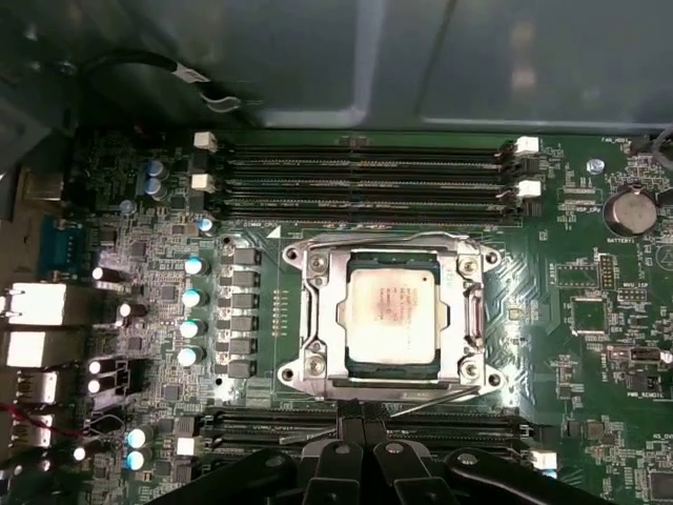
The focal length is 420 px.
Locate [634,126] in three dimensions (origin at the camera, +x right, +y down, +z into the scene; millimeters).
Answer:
(143, -63, 197)

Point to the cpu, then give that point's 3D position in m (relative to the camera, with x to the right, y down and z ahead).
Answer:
[390,309], at (0.024, 0.023, 0.186)

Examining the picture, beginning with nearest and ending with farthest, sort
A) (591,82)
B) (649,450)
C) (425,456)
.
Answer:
(425,456) → (591,82) → (649,450)

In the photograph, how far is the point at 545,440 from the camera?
0.17 meters

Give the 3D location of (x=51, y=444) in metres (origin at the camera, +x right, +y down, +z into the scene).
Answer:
(-0.122, 0.079, 0.175)

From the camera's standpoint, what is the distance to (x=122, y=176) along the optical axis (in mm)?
206

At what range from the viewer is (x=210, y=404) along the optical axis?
0.19m

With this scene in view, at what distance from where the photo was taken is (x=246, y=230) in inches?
7.89

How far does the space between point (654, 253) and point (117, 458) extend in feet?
0.88

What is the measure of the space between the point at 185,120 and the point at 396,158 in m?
0.10

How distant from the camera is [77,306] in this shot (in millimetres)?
177

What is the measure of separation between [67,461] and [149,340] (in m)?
0.06

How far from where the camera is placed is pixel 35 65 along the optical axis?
0.482 ft

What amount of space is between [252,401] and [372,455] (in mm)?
93

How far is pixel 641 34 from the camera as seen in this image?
0.14 meters

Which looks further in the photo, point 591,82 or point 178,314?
point 178,314

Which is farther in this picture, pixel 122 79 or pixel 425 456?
pixel 122 79

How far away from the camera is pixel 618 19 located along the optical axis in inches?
5.08
